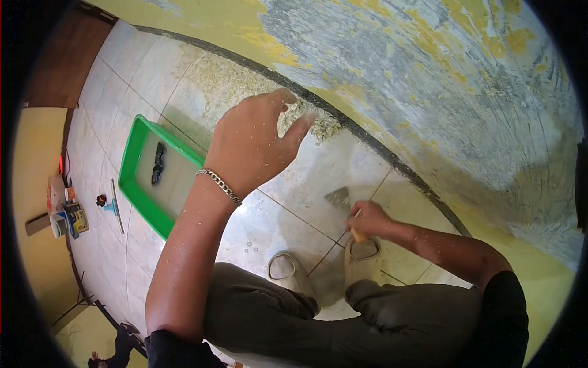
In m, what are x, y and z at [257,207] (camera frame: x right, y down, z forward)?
(-0.135, 0.068, 0.567)

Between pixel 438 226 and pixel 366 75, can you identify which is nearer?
pixel 366 75

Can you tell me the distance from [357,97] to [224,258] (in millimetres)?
642

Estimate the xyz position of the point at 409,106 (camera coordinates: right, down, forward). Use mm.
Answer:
(134, -98, 192)

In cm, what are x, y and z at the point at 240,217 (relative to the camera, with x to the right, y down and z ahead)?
(-19.6, 10.4, 58.0)

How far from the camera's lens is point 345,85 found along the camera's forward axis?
0.268m

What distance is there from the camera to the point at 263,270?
1.932 ft

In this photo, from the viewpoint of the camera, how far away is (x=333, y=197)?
1.714 feet

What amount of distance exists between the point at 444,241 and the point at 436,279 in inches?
19.92

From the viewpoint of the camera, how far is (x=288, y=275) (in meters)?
0.532

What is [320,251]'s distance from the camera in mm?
575

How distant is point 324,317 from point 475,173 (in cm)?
64.9

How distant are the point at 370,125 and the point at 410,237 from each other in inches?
9.56

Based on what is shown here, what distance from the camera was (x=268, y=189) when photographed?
0.558 metres

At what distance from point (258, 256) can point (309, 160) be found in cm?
35.5

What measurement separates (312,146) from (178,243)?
1.459 feet

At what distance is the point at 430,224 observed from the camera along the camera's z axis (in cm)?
53.5

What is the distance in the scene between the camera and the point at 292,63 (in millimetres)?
297

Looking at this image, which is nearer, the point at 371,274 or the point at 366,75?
the point at 366,75

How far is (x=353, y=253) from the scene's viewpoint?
20.37 inches
